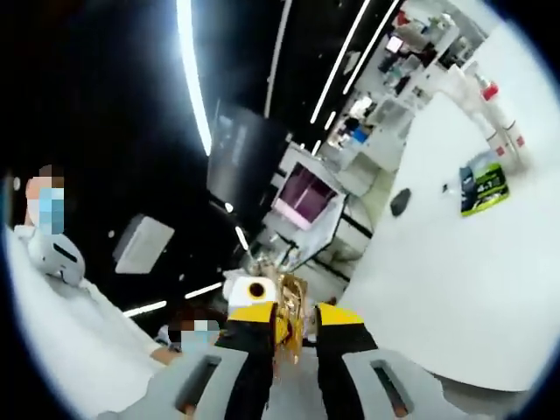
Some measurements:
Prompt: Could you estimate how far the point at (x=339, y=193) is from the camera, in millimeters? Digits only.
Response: 724

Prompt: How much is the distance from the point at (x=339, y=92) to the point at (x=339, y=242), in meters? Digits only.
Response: 4.779

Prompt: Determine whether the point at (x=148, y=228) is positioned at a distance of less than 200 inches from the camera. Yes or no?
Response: yes

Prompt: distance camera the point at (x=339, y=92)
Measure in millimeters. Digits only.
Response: 4449

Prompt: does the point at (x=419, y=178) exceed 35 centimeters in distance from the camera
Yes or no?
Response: yes

